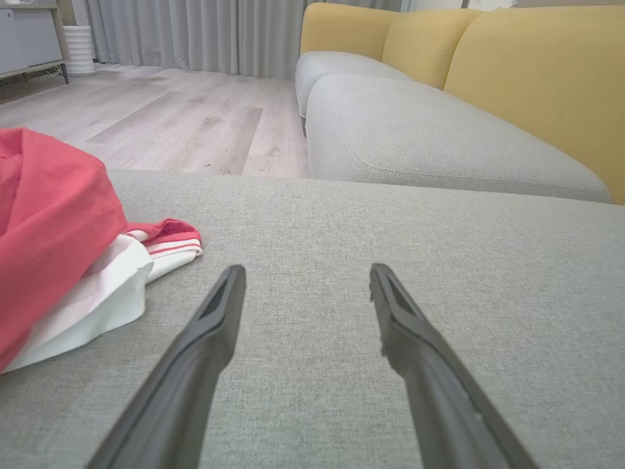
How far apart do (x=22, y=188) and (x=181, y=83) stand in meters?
2.975

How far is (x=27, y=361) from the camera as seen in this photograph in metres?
0.148

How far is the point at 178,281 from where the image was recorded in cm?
21.1

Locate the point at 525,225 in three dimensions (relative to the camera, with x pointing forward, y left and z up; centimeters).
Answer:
(32.6, -21.8, 0.9)

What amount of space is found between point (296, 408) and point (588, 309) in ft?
0.729

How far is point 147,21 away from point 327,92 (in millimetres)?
2943

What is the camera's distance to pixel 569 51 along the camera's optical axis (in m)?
0.829

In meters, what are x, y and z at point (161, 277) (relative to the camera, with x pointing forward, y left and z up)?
(0.213, 0.102, -0.029)

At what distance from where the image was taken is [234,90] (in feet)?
8.645

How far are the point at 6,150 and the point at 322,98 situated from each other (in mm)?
1082

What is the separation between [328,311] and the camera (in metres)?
0.201

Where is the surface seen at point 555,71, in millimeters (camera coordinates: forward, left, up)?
(864, -657, 440)

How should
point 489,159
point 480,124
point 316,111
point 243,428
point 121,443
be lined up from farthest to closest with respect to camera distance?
point 316,111
point 480,124
point 489,159
point 243,428
point 121,443

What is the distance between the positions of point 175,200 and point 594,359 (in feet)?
1.138

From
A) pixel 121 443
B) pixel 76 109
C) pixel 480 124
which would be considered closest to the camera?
pixel 121 443

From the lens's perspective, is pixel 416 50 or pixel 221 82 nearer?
pixel 416 50

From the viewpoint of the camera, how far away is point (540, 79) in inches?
36.11

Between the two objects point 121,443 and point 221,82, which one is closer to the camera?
point 121,443

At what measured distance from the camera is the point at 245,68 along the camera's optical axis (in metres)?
3.303

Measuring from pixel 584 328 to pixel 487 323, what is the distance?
0.070 m

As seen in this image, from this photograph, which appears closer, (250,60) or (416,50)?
(416,50)

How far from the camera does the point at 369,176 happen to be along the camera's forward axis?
1.906 ft

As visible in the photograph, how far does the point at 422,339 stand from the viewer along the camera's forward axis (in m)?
0.075
